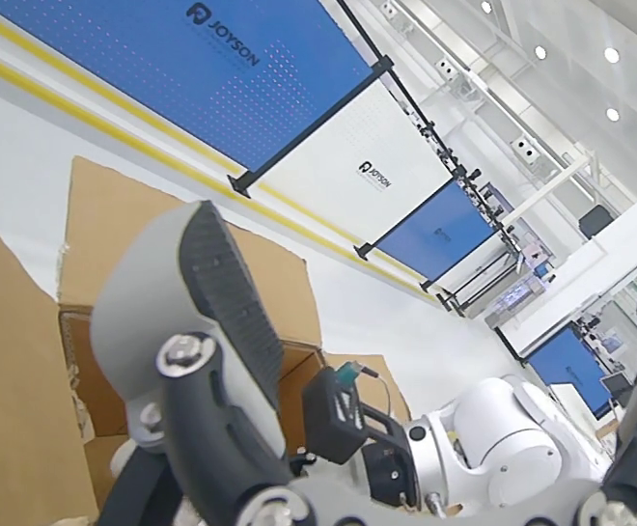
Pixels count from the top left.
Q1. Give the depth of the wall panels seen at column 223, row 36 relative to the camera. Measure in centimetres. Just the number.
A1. 218.5

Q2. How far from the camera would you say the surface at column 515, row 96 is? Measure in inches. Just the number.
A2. 381.8

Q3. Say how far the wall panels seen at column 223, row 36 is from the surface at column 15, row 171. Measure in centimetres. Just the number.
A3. 104.7

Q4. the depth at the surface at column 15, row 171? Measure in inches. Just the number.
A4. 64.1

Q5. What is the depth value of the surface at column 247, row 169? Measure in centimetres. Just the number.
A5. 288.5

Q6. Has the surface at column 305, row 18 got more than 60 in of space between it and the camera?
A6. Yes

